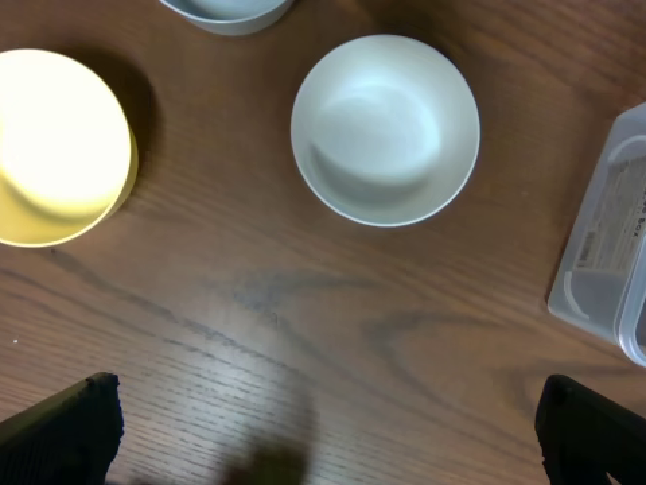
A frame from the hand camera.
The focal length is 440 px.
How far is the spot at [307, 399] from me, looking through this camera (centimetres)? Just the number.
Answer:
32.0
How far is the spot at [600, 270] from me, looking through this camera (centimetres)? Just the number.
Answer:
26.7
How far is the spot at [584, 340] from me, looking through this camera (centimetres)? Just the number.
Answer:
33.1
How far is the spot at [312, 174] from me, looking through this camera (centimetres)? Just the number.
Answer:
29.9
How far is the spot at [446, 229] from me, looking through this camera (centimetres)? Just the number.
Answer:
32.4
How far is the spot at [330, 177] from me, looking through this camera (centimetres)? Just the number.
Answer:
31.4
